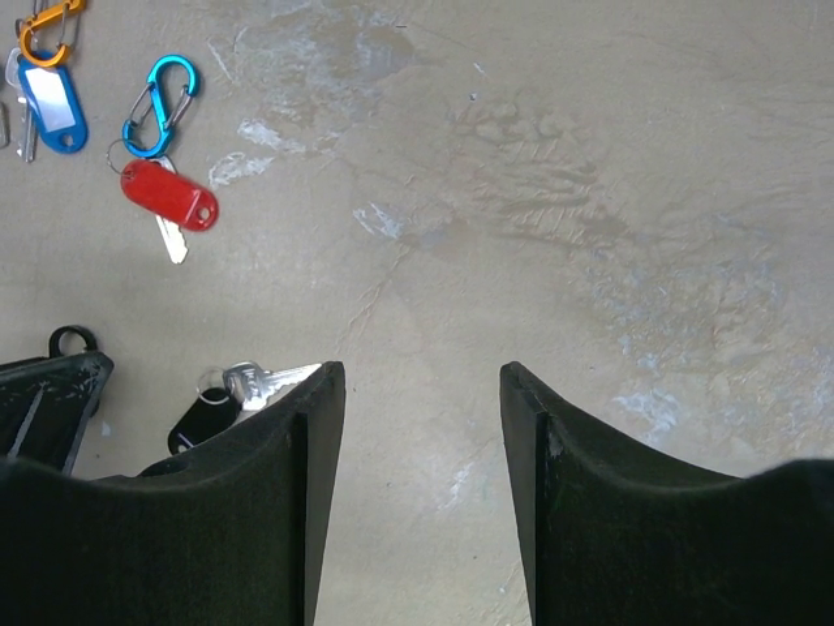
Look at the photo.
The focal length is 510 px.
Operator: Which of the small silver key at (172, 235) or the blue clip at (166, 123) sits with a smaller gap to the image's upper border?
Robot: the blue clip
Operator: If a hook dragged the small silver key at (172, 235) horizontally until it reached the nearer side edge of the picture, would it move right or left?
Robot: left
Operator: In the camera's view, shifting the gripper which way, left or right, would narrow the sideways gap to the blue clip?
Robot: left
